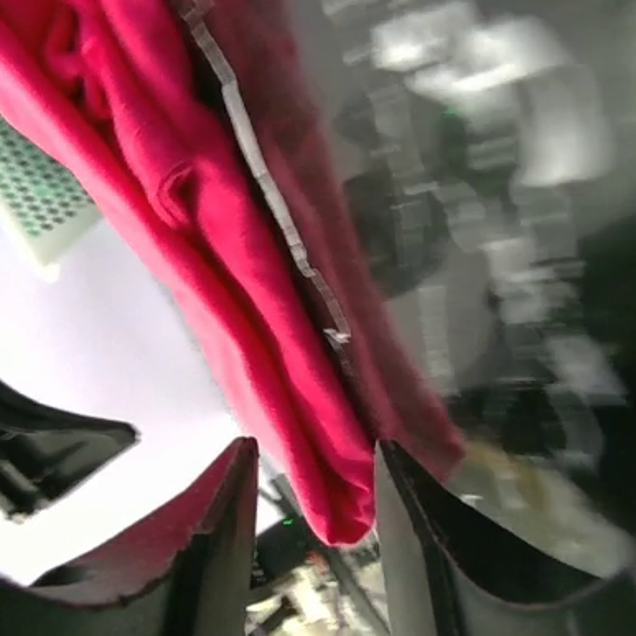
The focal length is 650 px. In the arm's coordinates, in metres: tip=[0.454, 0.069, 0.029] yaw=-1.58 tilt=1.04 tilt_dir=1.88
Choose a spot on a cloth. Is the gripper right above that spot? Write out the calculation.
Cloth: pixel (76, 37)
Spot straight below the gripper: (391, 399)
Gap right in the picture ≈ -0.110 m
Gap up in the picture ≈ 0.034 m
Picture right, in the arm's axes = (cos(yaw), sin(yaw)) = (cos(-1.58), sin(-1.58)) = (-0.009, -1.000)
Picture up, in the arm's axes = (-sin(yaw), cos(yaw)) = (1.000, -0.009)
Move = gap right * picture right + gap up * picture up = -0.110 * (-0.009, -1.000) + 0.034 * (1.000, -0.009) = (0.035, 0.110) m
New position = tip + move = (0.454, 0.069) + (0.035, 0.110) = (0.489, 0.179) m
Distance to move = sqrt(0.035^2 + 0.110^2) = 0.115 m
Lined up (within 0.02 m)? 0.115 >= 0.02, so no
